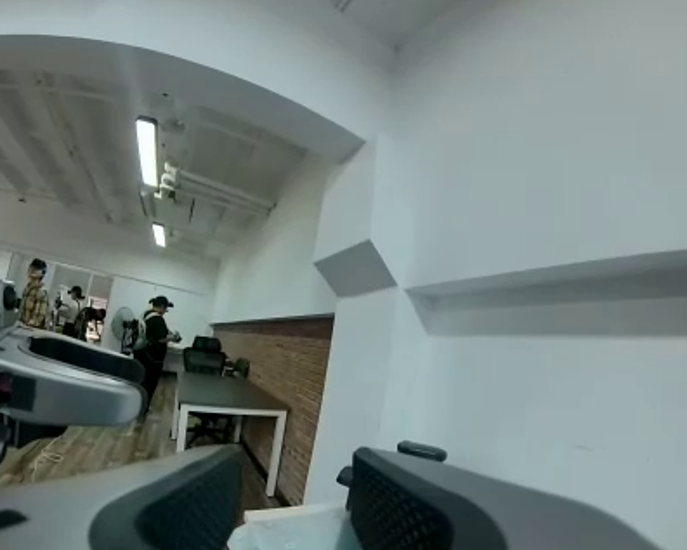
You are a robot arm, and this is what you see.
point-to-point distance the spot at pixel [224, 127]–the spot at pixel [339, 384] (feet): 7.7
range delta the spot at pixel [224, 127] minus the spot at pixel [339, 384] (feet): 3.5
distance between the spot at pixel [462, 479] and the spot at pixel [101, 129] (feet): 12.3
